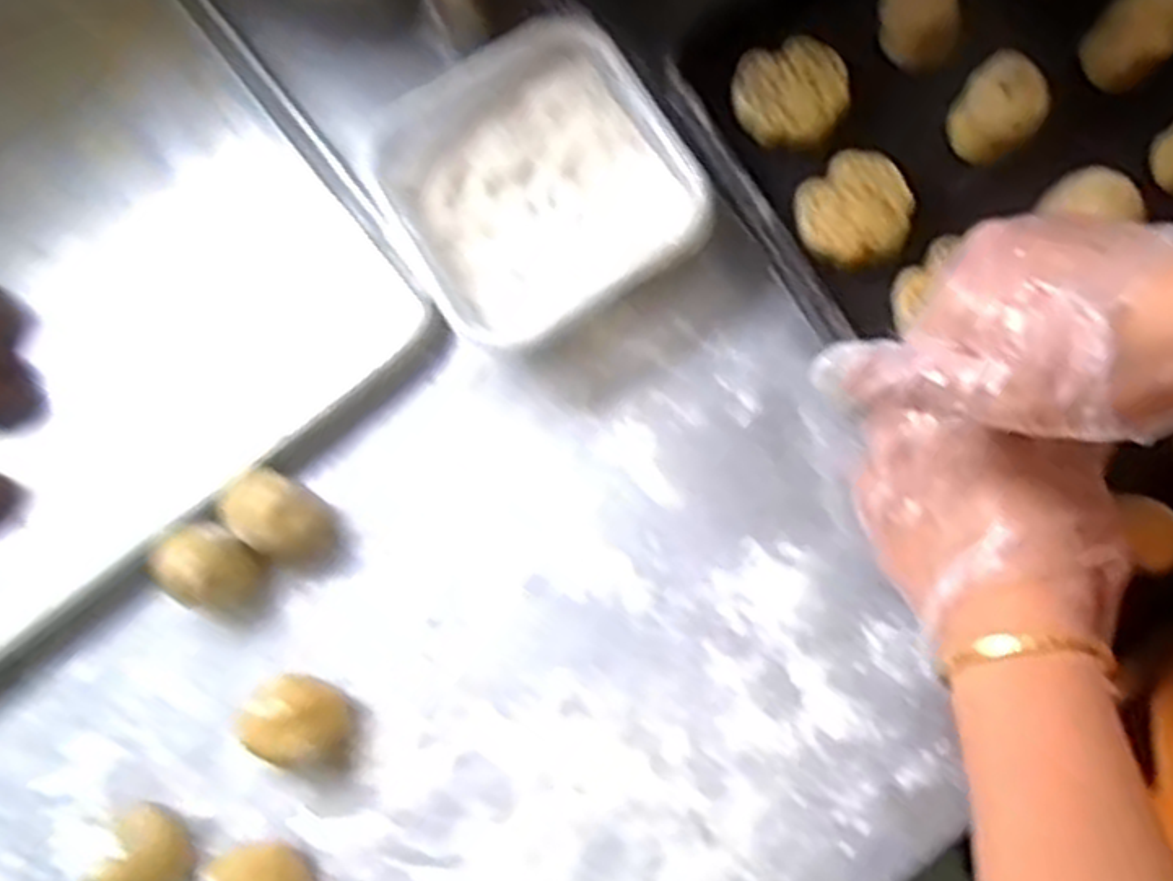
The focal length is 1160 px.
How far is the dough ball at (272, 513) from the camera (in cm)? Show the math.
Edge pixels: (233, 485), (333, 557)
True size: about 6.8 cm
Apparent size = sqrt((333 - 233)^2 + (557 - 485)^2) = 123 px
Distance from the camera = focal length * true size / apparent size = 1160 * 6.8 / 123 = 64.1 cm
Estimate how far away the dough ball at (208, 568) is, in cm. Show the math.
Edge pixels: (165, 537), (255, 604)
True size: about 6.1 cm
Apparent size = sqrt((255 - 165)^2 + (604 - 537)^2) = 112 px
Distance from the camera = focal length * true size / apparent size = 1160 * 6.1 / 112 = 63.2 cm
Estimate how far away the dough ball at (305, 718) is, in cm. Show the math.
Edge pixels: (234, 724), (361, 724)
True size: about 6.7 cm
Apparent size = 361 - 234 = 127 px
Distance from the camera = focal length * true size / apparent size = 1160 * 6.7 / 127 = 61.2 cm
